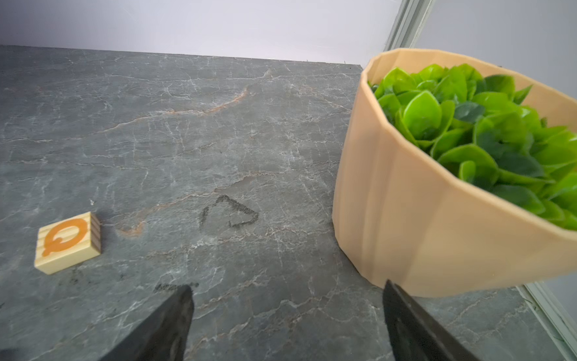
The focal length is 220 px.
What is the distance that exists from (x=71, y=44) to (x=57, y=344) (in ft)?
1.33

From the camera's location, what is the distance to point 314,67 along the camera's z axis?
0.39 meters

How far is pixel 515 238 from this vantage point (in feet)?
0.25

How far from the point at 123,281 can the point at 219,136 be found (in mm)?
155

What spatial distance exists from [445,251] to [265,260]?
0.393 feet

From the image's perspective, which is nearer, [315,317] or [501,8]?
[315,317]

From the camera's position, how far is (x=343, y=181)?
0.475 feet

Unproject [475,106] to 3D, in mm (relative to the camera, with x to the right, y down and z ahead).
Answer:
(85, -31, 100)

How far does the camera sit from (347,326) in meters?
0.15

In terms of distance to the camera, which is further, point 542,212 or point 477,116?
point 477,116

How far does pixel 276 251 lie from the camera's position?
0.18 metres

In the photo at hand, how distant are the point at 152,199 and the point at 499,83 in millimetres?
250

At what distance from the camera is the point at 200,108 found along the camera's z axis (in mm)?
282

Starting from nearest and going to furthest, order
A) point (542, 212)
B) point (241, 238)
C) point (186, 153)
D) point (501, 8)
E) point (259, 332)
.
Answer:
point (542, 212) < point (259, 332) < point (241, 238) < point (186, 153) < point (501, 8)

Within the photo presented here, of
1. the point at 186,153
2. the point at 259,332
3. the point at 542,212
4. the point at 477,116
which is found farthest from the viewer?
the point at 186,153

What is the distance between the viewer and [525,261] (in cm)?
8.2

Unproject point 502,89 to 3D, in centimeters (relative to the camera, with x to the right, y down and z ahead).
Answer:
(10.8, -4.3, 11.0)

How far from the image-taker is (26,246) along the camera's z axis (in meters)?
0.16

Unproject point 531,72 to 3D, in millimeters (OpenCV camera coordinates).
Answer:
(273, -113, 245)

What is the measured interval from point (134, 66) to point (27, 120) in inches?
5.71

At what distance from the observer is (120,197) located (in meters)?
0.19

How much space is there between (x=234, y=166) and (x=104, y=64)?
0.28m

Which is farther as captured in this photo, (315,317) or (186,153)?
(186,153)
